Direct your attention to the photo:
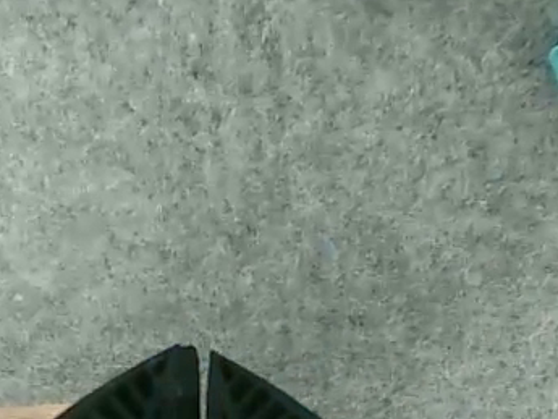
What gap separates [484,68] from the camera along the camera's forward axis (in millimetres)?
186

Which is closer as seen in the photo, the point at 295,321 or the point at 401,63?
the point at 401,63

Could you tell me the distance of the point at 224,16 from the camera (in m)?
0.181

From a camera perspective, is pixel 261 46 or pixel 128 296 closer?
pixel 261 46

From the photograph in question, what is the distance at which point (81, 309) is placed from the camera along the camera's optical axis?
216mm

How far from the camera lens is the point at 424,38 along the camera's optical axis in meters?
0.183

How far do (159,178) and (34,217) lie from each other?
1.53 inches

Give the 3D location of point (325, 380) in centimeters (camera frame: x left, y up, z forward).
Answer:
(-1.4, -5.2, 22.0)

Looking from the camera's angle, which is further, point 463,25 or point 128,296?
point 128,296

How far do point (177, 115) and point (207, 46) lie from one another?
2.0cm

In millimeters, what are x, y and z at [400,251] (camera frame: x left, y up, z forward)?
(-34, -12, 204)

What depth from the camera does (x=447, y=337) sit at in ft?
0.700

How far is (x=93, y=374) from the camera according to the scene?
226 mm

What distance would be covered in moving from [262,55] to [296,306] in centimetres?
7.2

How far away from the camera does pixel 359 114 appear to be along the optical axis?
7.50 inches

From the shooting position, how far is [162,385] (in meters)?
0.119

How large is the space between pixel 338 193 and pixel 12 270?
3.89 inches

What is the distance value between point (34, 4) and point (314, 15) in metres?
0.069

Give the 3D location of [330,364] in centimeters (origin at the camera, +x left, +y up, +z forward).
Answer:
(-1.6, -4.7, 21.8)

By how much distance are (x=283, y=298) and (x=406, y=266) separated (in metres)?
0.036

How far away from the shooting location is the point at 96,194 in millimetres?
201
